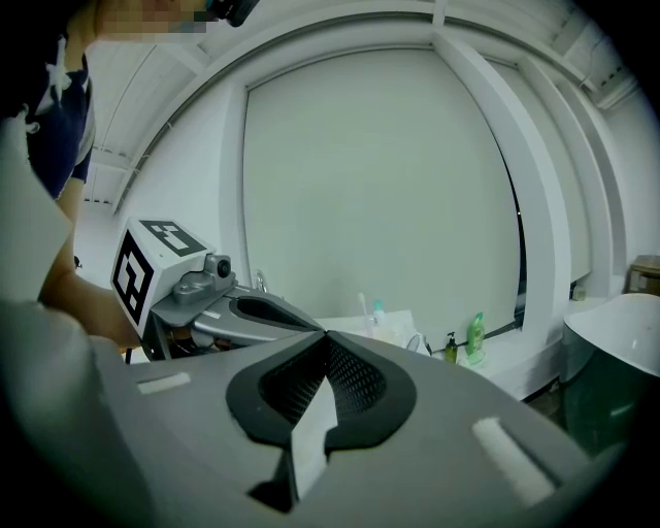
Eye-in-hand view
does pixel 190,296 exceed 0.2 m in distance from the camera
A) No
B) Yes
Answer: A
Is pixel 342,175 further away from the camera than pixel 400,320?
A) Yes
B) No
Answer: A
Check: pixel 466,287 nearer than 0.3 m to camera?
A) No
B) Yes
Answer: A
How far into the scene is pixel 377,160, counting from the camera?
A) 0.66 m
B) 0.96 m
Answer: A
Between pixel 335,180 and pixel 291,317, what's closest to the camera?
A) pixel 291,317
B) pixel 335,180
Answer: A
